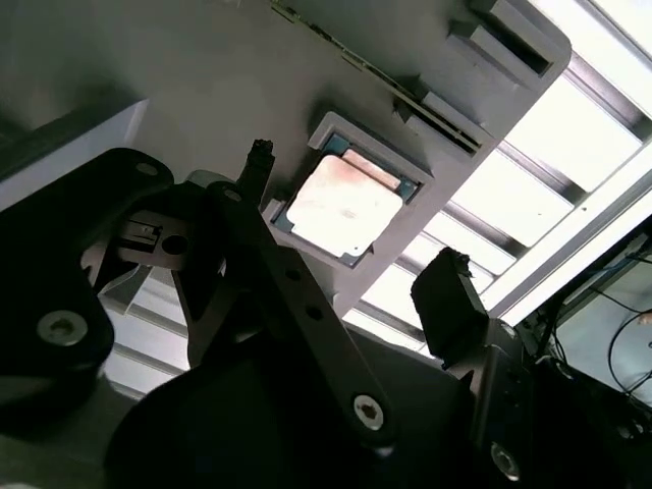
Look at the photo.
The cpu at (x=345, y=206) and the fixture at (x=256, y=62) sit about 7 cm from each other.
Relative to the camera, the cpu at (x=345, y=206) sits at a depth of 18 cm.
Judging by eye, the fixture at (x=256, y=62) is 17 cm from the camera.
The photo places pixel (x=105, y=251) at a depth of 9 cm.
